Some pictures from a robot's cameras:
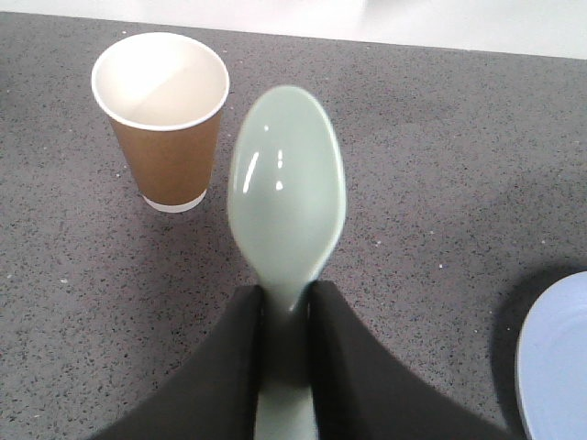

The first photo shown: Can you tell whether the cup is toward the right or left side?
Left
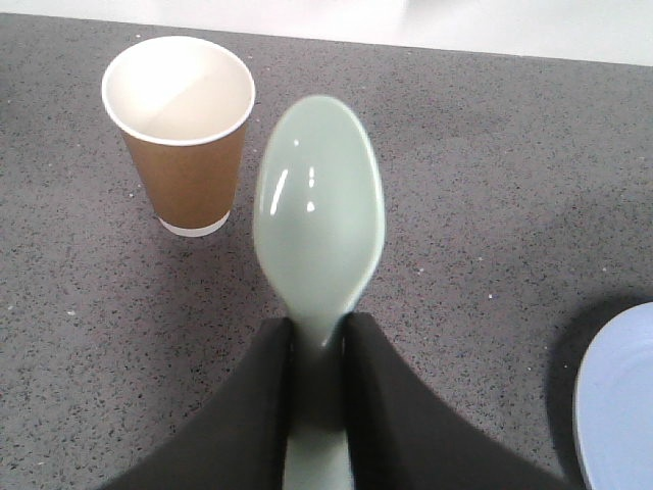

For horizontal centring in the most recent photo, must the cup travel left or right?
Right
